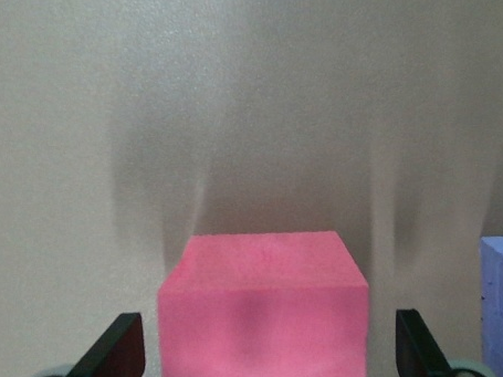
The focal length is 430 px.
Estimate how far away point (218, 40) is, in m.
0.168
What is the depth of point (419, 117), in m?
0.175
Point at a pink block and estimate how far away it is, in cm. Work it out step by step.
Position in the image: (263, 313)
Endpoints: (159, 327), (366, 327)
Span in the image = 366 - 159 = 207 px
True span ≈ 5.6 cm
Distance from the camera = focal length * true span / span in the image = 430 * 5.6 / 207 = 11.6 cm
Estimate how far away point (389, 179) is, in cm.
17.7
